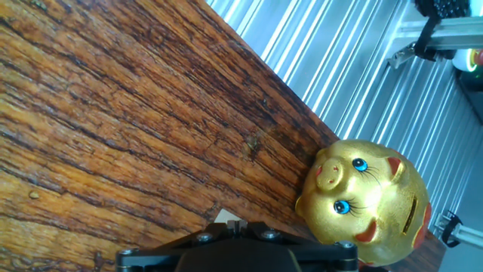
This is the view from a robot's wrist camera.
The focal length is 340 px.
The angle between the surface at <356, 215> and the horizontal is 66°.
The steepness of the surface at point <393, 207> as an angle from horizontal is 29°.
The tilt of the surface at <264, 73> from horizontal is 0°.
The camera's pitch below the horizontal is 50°.
